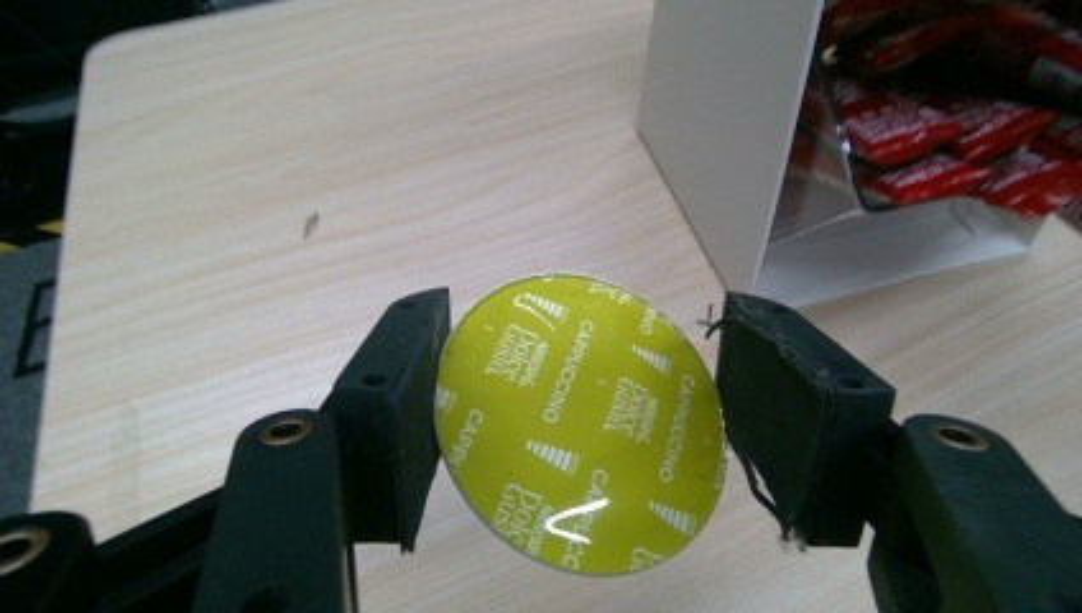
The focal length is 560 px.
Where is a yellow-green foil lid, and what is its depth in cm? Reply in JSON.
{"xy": [580, 430], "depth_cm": 8.9}
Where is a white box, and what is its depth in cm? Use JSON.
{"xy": [731, 47], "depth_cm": 19.0}
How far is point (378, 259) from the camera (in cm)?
24.9
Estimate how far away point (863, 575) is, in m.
0.173
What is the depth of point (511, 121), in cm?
30.0
